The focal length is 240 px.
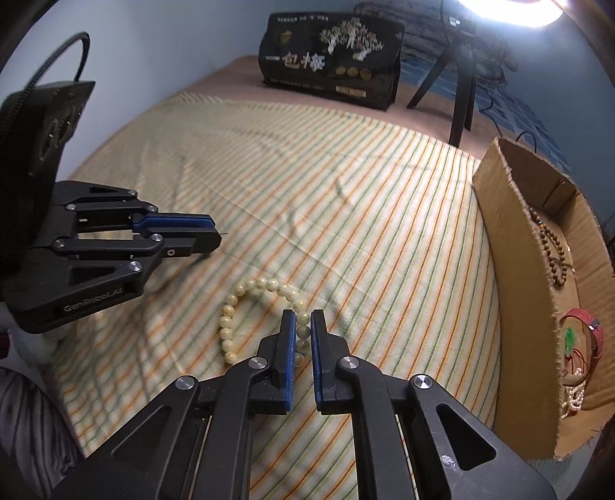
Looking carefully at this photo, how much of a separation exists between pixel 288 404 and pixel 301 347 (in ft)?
0.192

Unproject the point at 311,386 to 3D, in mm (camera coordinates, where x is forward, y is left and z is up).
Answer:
(117, -5, -72)

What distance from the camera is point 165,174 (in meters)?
0.219

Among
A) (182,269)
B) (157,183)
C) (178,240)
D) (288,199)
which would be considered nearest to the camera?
(178,240)

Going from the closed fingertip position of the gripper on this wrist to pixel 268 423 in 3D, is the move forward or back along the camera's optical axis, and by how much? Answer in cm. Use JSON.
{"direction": "back", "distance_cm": 2.3}

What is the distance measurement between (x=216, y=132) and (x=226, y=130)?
0.014 metres

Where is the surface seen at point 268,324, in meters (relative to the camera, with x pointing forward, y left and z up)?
(0.136, 0.020, -0.041)

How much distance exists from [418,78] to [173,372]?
764mm

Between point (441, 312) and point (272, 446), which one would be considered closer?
point (272, 446)

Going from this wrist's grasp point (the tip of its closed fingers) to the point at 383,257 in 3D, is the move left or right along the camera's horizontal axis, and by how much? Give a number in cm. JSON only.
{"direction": "right", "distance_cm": 5.5}

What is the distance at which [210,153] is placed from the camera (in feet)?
0.759

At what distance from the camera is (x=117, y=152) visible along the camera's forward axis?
0.876ft

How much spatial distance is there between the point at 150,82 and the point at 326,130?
1.405ft

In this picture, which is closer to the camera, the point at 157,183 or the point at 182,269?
the point at 182,269

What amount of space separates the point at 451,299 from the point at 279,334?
0.119 meters

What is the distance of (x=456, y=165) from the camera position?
21.3 cm

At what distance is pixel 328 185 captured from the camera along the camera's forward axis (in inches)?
7.66

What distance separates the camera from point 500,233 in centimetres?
13.5

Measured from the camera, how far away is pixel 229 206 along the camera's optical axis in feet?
0.615

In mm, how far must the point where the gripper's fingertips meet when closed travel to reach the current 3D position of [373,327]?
42

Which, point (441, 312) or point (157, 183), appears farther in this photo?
point (157, 183)

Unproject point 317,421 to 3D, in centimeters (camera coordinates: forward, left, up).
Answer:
(10.6, -0.8, -9.0)

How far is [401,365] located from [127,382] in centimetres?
18.3

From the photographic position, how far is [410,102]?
305 millimetres

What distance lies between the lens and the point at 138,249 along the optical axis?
0.104m

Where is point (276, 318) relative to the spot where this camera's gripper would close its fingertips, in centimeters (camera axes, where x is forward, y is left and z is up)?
(0.9, 1.7, -0.1)

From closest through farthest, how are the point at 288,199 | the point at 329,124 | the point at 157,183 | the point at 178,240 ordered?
1. the point at 178,240
2. the point at 288,199
3. the point at 157,183
4. the point at 329,124
